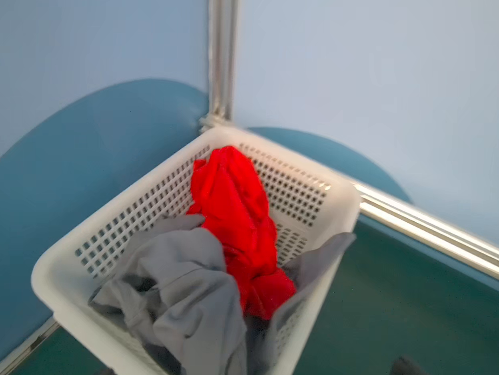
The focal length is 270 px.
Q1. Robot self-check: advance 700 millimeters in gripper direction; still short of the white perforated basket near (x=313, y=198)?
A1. No.

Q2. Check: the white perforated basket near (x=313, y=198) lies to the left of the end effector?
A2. No.

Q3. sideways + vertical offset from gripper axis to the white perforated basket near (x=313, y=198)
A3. 104 millimeters right and 91 millimeters down.

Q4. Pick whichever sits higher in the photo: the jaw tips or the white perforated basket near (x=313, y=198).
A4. The white perforated basket near (x=313, y=198).

